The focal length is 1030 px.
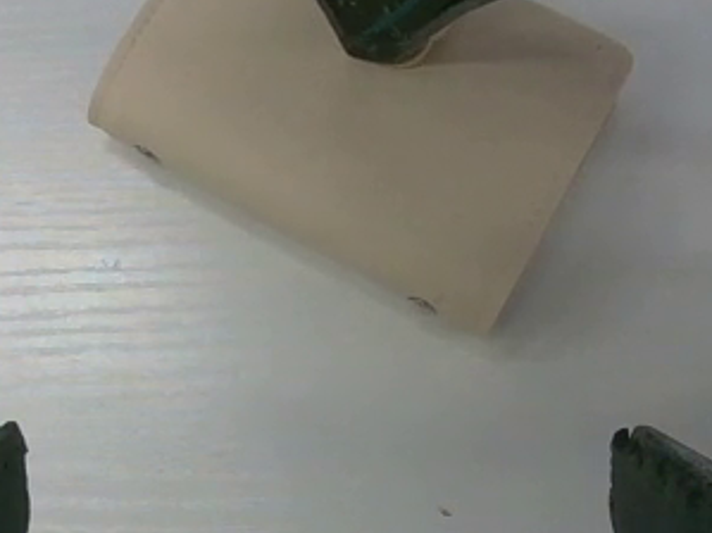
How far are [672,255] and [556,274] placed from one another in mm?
29

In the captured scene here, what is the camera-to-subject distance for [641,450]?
135 mm

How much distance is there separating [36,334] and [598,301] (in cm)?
13.1

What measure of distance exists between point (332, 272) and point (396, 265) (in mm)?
21

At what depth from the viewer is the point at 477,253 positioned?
22.6 centimetres

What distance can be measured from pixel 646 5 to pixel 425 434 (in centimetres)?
12.4

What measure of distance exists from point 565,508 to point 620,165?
0.277 feet

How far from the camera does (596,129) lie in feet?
0.765

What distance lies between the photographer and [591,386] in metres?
0.238

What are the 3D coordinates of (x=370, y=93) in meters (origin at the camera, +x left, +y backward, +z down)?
(-0.003, -0.233, -0.038)

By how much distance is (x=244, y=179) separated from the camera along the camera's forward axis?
0.229m

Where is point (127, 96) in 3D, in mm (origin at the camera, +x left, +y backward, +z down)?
(51, -232, -38)

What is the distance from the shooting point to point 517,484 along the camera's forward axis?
0.230 m

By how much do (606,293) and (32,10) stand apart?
0.515ft

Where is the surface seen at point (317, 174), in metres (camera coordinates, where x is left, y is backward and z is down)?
(0.009, -0.229, -0.020)

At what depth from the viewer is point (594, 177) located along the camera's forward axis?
0.253 metres

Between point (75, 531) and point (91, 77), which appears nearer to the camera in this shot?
point (75, 531)

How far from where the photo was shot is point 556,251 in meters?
0.247

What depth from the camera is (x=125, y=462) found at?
0.227m

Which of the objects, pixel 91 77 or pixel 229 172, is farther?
pixel 91 77

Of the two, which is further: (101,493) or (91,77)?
(91,77)
